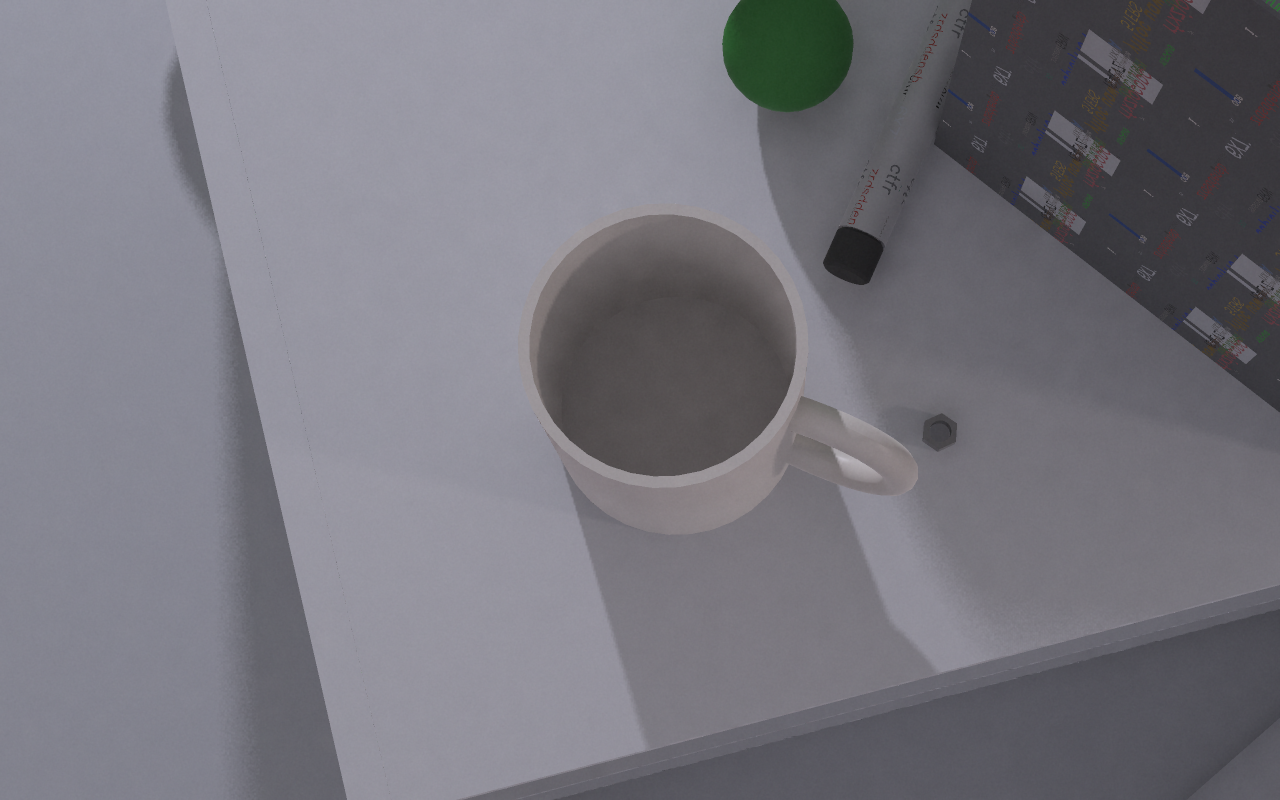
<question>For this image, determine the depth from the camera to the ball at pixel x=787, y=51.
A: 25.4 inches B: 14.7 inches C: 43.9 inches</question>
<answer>A</answer>
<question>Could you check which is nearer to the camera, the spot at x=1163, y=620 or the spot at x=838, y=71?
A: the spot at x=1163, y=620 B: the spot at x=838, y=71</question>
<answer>B</answer>
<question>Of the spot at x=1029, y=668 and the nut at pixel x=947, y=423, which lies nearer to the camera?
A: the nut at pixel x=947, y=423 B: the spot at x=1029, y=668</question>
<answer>A</answer>
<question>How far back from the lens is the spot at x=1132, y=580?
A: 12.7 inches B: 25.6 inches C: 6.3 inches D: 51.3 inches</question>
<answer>B</answer>
